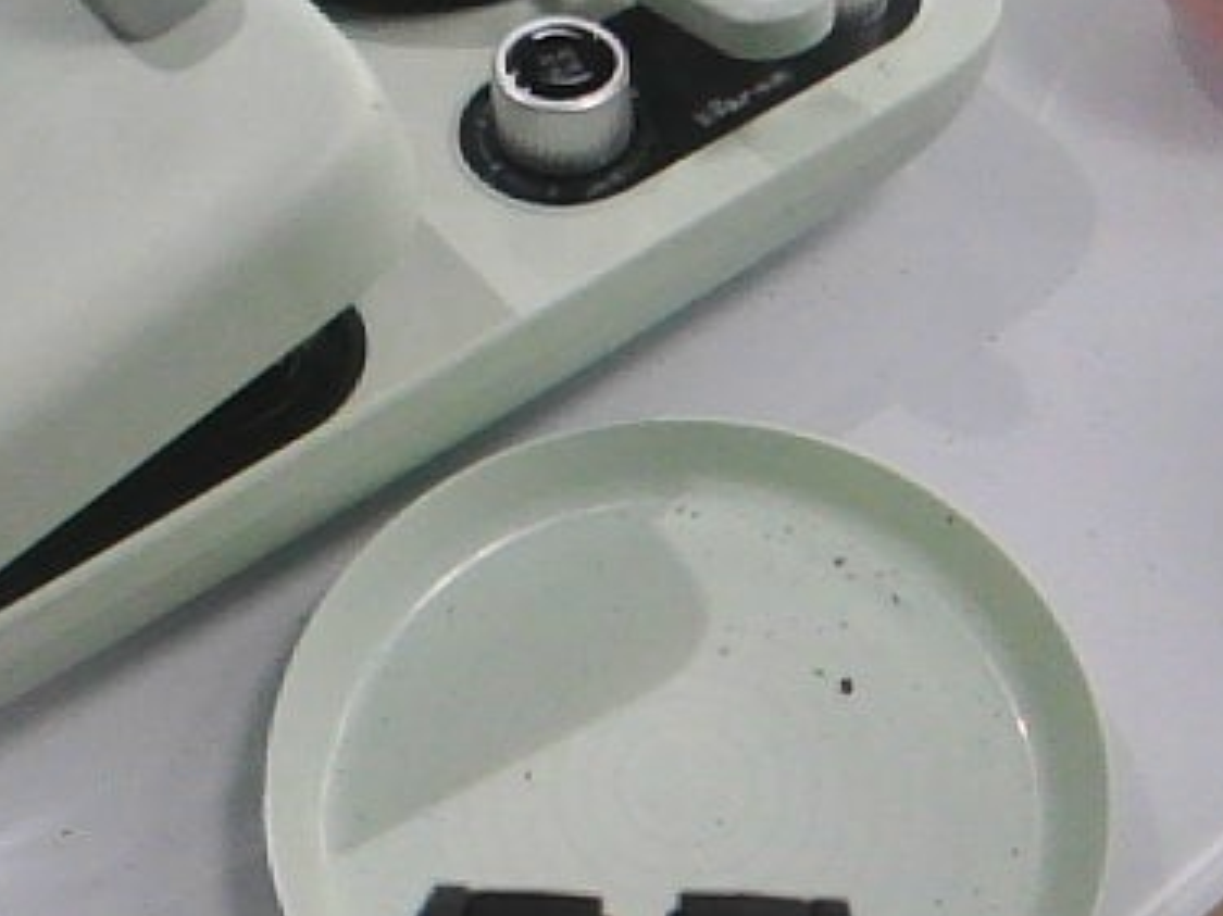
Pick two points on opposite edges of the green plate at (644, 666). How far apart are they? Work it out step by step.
Actual size ≈ 18.4 cm
Edges: (289, 676), (1105, 797)
Apparent size = √((1105 - 289)² + (797 - 676)²) = 825 px
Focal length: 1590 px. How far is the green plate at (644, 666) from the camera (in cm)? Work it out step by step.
Distance from the camera = focal length × actual size / apparent size = 1590 × 18.4 / 825 = 35.5 cm
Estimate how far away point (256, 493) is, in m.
0.346
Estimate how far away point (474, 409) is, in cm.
38.0
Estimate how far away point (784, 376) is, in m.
0.432
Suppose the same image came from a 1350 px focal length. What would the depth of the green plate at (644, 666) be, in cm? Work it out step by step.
Distance from the camera = focal length × actual size / apparent size = 1350 × 18.4 / 825 = 30.1 cm
